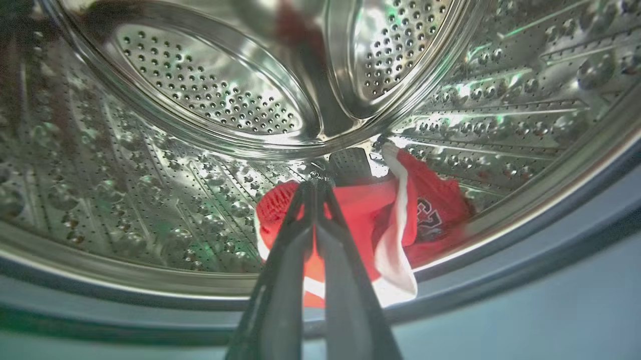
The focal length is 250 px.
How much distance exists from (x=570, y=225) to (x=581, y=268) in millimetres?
24

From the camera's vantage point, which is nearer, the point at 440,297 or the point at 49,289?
the point at 49,289

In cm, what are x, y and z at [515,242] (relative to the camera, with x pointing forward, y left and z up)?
(15.8, -12.8, -4.5)

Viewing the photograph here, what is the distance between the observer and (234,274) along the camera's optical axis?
207mm

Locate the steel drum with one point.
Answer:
(200, 94)

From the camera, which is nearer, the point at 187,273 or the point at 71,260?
the point at 71,260

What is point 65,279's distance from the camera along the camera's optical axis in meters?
0.13

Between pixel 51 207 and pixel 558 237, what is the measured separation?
29.9 centimetres

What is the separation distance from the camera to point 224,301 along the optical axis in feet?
0.62

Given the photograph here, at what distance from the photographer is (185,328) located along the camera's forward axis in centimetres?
16.3

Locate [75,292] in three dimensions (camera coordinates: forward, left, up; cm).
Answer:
(13.1, 13.6, -6.6)

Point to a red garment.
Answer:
(430, 199)

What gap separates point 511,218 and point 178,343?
0.23 metres

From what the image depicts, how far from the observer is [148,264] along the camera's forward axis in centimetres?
17.5

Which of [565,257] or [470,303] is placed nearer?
[565,257]

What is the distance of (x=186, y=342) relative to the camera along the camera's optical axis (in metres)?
0.16

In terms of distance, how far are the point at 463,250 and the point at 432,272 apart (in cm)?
2.7

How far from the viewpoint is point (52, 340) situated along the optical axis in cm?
11.2

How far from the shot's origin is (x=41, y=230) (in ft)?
0.42
